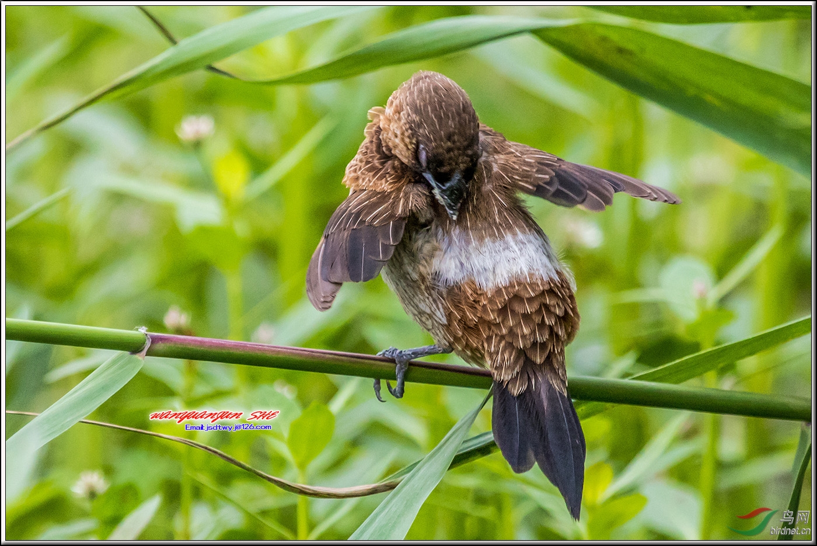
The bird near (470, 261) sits 0.237 m from the camera.
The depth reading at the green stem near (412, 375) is 0.219 m.
